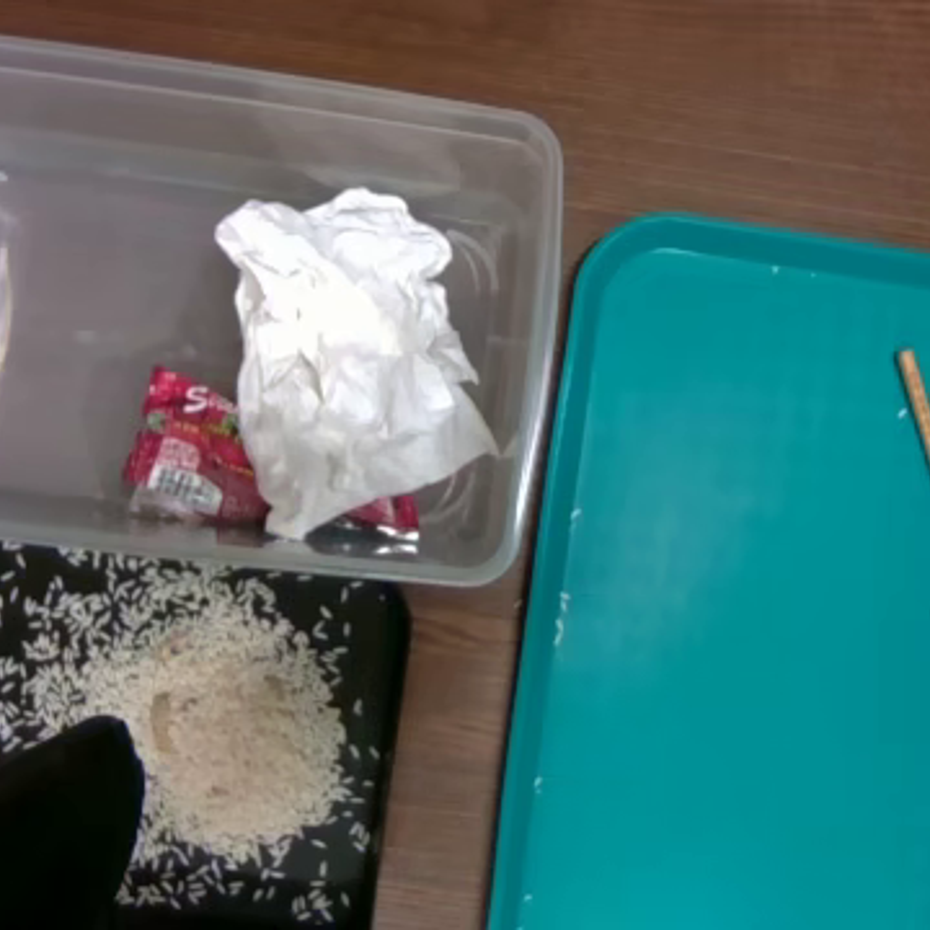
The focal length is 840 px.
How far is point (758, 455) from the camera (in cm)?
42.7
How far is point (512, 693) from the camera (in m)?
0.413
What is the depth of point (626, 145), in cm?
43.6
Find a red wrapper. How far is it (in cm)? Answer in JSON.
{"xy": [189, 476], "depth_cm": 37.6}
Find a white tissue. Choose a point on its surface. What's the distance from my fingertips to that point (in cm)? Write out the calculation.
Where the fingertips would meet: pixel (537, 765), depth ≈ 9.5 cm
White tissue: pixel (362, 424), depth ≈ 37.5 cm
Ahead = object depth − fingertip depth = 37.5 − 9.5 = 28.0 cm
Right of the fingertips ≈ -8.1 cm
Down from the fingertips ≈ -5.3 cm
Total distance = √(ahead² + right² + down²) = √(28.0² + (-8.1)² + (-5.3)²) = 29.6 cm
